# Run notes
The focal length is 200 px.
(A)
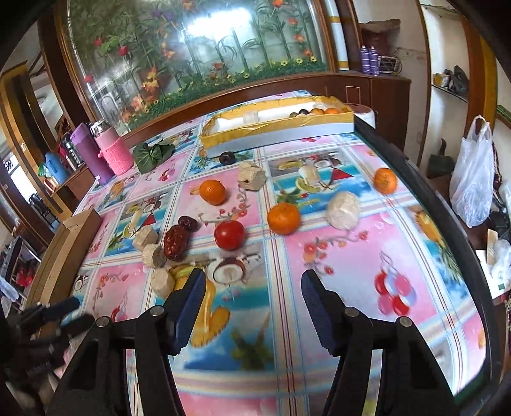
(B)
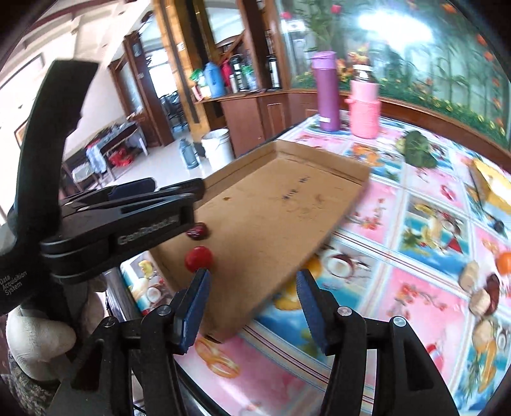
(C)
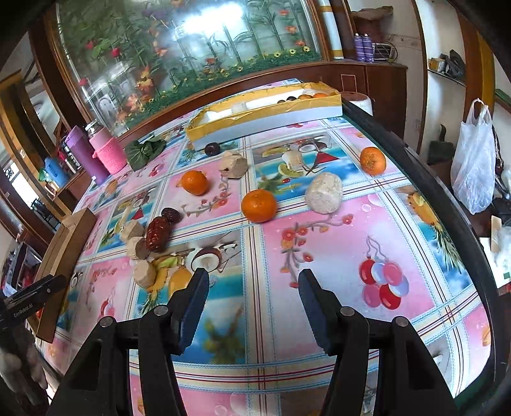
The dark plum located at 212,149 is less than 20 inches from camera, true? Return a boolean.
true
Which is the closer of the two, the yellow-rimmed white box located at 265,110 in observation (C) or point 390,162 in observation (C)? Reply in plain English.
Comparing the yellow-rimmed white box located at 265,110 in observation (C) and point 390,162 in observation (C), the smaller distance from the camera belongs to point 390,162 in observation (C).
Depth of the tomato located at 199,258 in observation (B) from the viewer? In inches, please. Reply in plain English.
From the lens, the tomato located at 199,258 in observation (B) is about 8.0 inches away.
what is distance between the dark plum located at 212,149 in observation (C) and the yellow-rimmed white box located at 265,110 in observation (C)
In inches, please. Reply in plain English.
Straight-line distance, the dark plum located at 212,149 in observation (C) to the yellow-rimmed white box located at 265,110 in observation (C): 4.3 inches.
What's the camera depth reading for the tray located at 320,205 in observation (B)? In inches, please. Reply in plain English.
Seen from the camera, the tray located at 320,205 in observation (B) lies at a depth of 10.2 inches.
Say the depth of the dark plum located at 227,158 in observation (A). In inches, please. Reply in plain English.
From where the picture was taken, the dark plum located at 227,158 in observation (A) is about 12.4 inches away.
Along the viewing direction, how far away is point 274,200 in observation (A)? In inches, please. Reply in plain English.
Point 274,200 in observation (A) has a depth from the camera of 9.4 inches.
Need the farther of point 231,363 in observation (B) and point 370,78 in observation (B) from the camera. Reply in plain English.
Comparing point 231,363 in observation (B) with point 370,78 in observation (B), the object at greater depth is point 370,78 in observation (B).
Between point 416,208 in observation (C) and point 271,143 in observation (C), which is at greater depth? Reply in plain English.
Of point 416,208 in observation (C) and point 271,143 in observation (C), the one with the larger depth is point 271,143 in observation (C).
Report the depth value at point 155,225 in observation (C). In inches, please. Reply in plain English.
Relative to the camera, point 155,225 in observation (C) sits at a depth of 8.1 inches.
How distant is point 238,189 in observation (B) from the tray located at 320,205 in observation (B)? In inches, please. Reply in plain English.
Taking depth into account, the tray located at 320,205 in observation (B) and point 238,189 in observation (B) are 5.4 inches apart.
